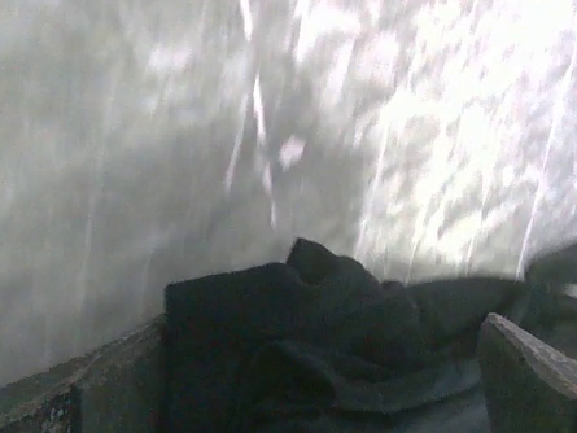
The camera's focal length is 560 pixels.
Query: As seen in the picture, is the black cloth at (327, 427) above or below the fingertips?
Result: Below
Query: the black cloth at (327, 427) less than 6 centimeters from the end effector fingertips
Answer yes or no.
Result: Yes
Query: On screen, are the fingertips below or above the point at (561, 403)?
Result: Above
